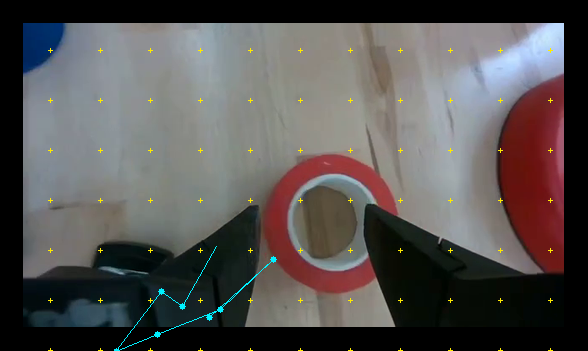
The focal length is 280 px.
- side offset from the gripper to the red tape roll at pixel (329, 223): 1 cm right.
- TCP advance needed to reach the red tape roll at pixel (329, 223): 3 cm.
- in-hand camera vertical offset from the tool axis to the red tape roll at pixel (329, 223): 2 cm down.
